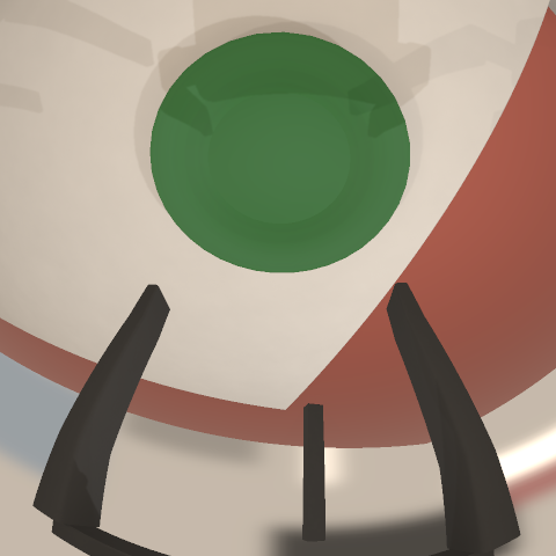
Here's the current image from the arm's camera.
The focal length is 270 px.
How far am I from the plate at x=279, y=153, measured at the fingertips? [millimetres] Reply in plain English.
Answer:
The distance separating the plate from the fingertips is 129 millimeters.
In order to align with the surface at x=200, y=78, should the arm translate left or right? Reply in plain English.
Answer:
Relative to my fingers, the surface at x=200, y=78 is on my left.
To get my fingers lined up with the surface at x=153, y=27, which way and how far do I move sideways? [millimetres] Reply in plain English.
Answer:
In the left-right direction, the surface at x=153, y=27 is displaced from the claw by 92 millimeters to the left.
Tell me the distance from the viewpoint to the surface at x=153, y=27. [millimetres] Reply in plain English.
Answer:
The camera sees the surface at x=153, y=27 at a depth of 112 millimeters.
Looking at the image, is the surface at x=81, y=160 situated on the gripper's left or right? Reply in plain English.
Answer:
Aligning the TCP with the surface at x=81, y=160 requires a shift to the left.
how far ahead of the gripper tips is the surface at x=81, y=160 along its axis
[millimetres] Reply in plain English.
Answer:
Ignoring sideways offset, the surface at x=81, y=160 is ahead of the fingertips along the approach axis by 134 millimeters.
What is the projected distance from the fingertips to the surface at x=200, y=78 along the approach direction? [millimetres] Reply in plain English.
Answer:
In the gripper's forward direction, the gap from the tips to the surface at x=200, y=78 measures 116 millimeters.
